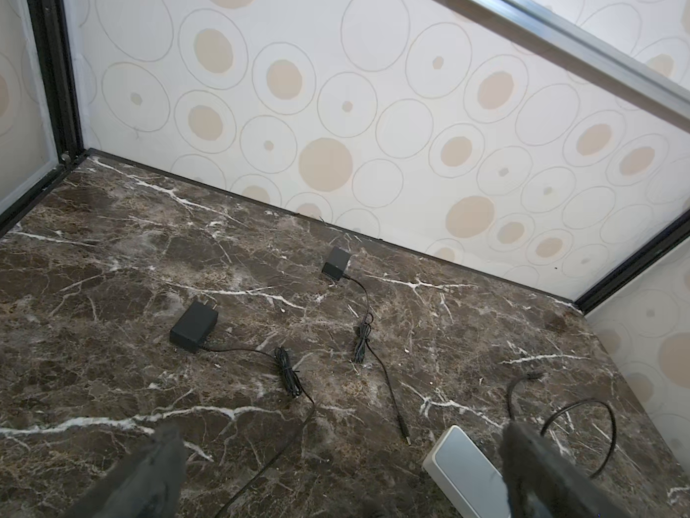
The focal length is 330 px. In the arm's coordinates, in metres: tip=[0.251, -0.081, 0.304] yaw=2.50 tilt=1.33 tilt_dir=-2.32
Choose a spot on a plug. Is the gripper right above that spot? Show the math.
Plug: pixel (406, 437)
Going straight down, the gripper lands: below the picture
Error right in the picture ≈ 0.217 m
Error up in the picture ≈ 0.139 m
Picture right, in the arm's axes = (cos(yaw), sin(yaw)) = (cos(2.50), sin(2.50)) = (-0.801, 0.598)
Picture up, in the arm's axes = (-sin(yaw), cos(yaw)) = (-0.598, -0.801)
Move = error right × picture right + error up × picture up = 0.217 × (-0.801, 0.598) + 0.139 × (-0.598, -0.801) = (-0.257, 0.018) m
Target = tip + move = (0.251, -0.081) + (-0.257, 0.018) = (-0.006, -0.063) m
Length of the move = √((-0.257)² + 0.018²) = 0.258 m
Lined up (within 0.02 m)? 0.258 ≥ 0.02, so no
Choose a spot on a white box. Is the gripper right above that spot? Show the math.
White box: pixel (467, 484)
Going straight down, the gripper lands: below the picture
Error right in the picture ≈ 0.280 m
Error up in the picture ≈ 0.091 m
Picture right, in the arm's axes = (cos(yaw), sin(yaw)) = (cos(2.50), sin(2.50)) = (-0.801, 0.598)
Picture up, in the arm's axes = (-sin(yaw), cos(yaw)) = (-0.598, -0.801)
Move = error right × picture right + error up × picture up = 0.280 × (-0.801, 0.598) + 0.091 × (-0.598, -0.801) = (-0.279, 0.095) m
Target = tip + move = (0.251, -0.081) + (-0.279, 0.095) = (-0.028, 0.014) m
Length of the move = √((-0.279)² + 0.095²) = 0.295 m
Lined up (within 0.02 m)? 0.295 ≥ 0.02, so no
